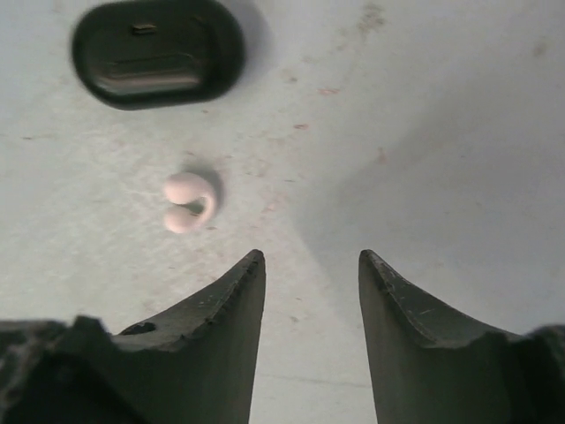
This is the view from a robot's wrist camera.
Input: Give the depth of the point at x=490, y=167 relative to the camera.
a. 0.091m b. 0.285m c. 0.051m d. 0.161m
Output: d
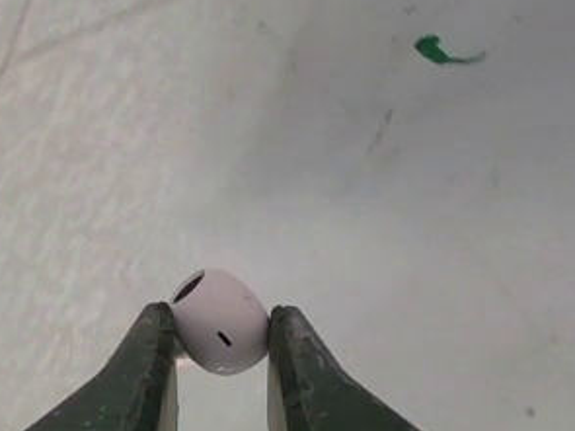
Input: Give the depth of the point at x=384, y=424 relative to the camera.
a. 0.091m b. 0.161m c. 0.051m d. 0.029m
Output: a
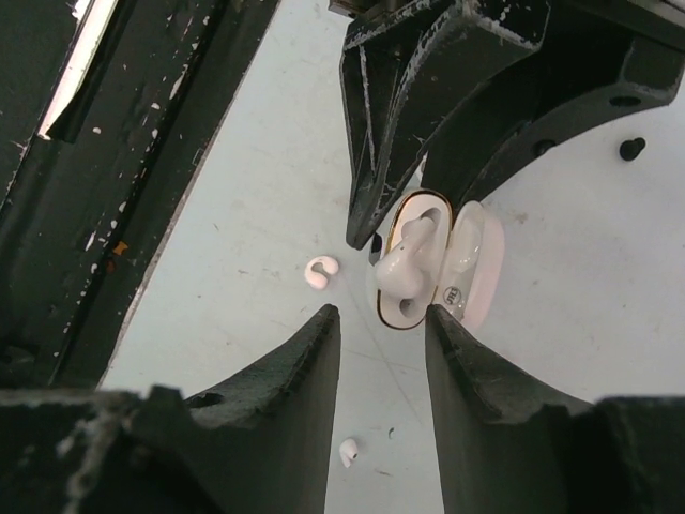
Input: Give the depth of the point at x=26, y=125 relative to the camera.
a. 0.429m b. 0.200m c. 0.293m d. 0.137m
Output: c
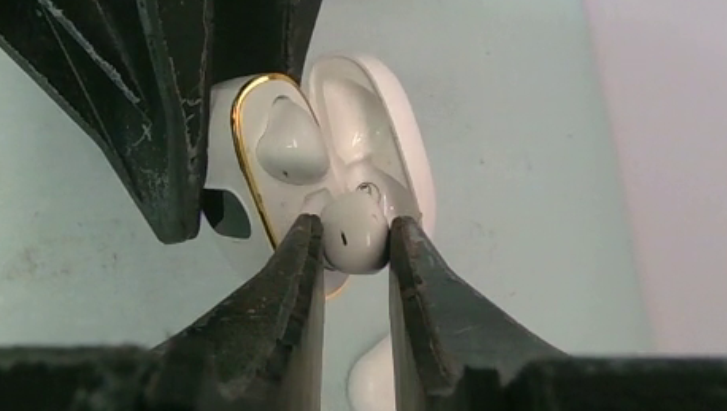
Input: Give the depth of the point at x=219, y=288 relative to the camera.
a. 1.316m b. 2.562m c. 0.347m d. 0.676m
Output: c
